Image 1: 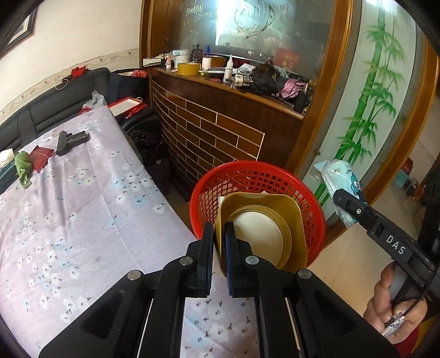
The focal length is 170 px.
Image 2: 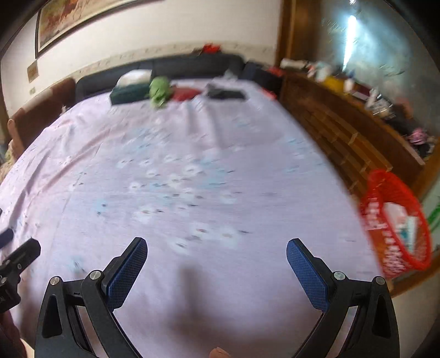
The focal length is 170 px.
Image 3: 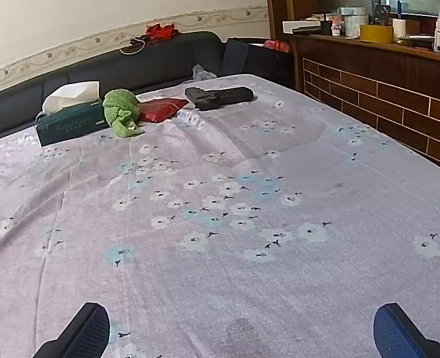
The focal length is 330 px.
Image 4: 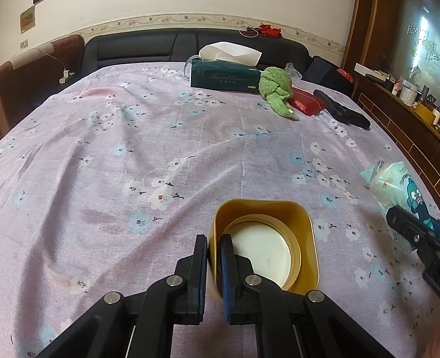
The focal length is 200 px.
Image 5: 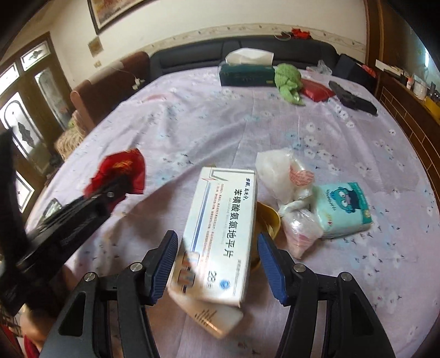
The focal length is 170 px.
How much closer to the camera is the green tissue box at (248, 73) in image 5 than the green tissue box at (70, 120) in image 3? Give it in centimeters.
23.3
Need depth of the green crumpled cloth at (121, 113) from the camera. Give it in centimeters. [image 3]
57.0
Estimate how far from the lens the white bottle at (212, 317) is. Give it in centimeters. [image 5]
9.7
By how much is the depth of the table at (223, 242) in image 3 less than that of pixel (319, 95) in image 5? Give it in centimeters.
4.2
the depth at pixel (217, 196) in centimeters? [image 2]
19.9
